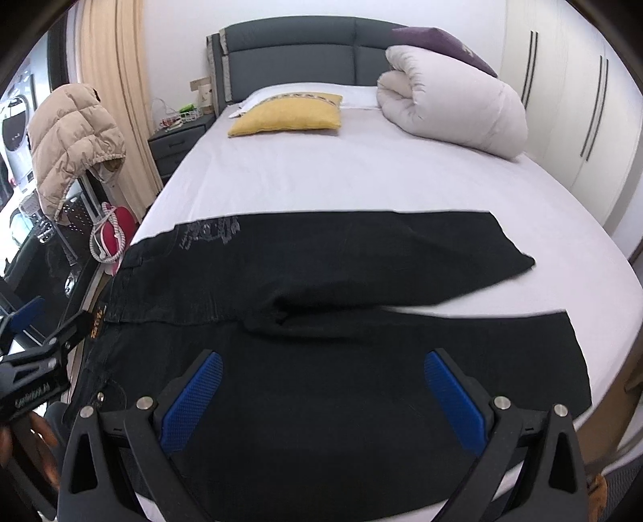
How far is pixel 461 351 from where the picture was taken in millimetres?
245

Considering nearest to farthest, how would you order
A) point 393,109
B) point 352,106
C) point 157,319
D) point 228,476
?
point 228,476 < point 157,319 < point 393,109 < point 352,106

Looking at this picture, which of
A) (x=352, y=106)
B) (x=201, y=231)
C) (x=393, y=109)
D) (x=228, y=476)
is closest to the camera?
(x=228, y=476)

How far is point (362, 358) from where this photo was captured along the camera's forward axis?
0.244 metres

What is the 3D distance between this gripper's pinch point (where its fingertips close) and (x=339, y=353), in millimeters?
126

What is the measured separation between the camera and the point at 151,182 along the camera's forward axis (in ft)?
4.661

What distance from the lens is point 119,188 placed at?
3.550 feet

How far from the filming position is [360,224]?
1.292 feet

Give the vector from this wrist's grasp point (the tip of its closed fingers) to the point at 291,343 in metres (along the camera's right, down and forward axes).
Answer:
(-0.036, 0.034, 0.124)

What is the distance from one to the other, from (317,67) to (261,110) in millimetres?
991

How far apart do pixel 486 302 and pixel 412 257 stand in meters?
0.133

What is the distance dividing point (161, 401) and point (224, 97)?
1992 millimetres

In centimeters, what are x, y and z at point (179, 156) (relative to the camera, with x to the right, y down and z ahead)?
(-108.0, -89.2, 146.0)

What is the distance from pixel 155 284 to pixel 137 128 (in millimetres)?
1675

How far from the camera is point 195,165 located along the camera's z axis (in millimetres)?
698

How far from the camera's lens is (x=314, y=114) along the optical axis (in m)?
0.821

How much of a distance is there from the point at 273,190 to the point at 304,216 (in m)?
0.190

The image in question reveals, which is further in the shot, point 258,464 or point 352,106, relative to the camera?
point 352,106

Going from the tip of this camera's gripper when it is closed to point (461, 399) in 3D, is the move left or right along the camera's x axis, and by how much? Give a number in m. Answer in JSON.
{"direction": "right", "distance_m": 0.051}

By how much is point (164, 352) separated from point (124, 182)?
155.7cm

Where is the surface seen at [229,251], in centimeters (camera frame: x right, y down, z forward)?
(-14.6, -3.8, 36.5)

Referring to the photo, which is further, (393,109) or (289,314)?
(393,109)

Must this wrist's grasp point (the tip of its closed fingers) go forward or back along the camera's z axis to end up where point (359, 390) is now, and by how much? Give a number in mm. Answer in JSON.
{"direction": "forward", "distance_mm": 92}

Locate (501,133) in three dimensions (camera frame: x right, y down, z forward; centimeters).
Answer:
(77.8, -62.9, 74.0)

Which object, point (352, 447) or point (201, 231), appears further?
point (201, 231)

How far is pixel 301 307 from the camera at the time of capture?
11.17 inches

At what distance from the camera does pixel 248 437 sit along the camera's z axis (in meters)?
0.185
